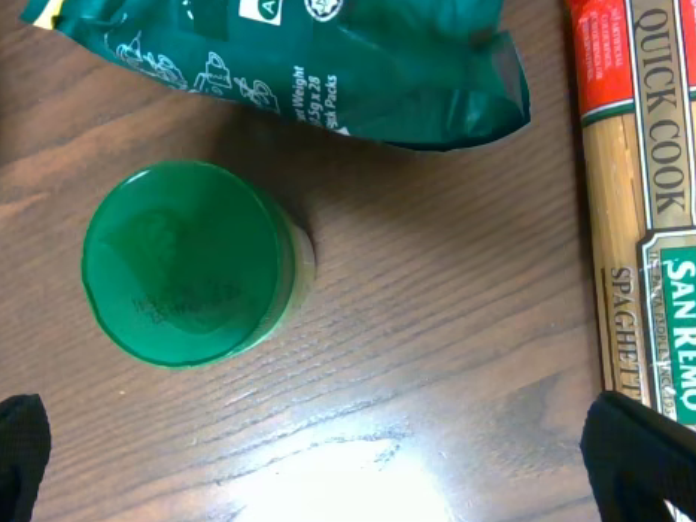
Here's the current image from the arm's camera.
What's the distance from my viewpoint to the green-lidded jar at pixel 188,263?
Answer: 14.7cm.
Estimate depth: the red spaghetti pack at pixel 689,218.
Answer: 18.8cm.
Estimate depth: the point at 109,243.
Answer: 14.9cm.
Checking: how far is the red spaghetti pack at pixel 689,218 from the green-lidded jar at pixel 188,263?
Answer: 18.3cm.
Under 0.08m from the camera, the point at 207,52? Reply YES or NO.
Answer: NO.
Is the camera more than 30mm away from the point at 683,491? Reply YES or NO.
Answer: YES.
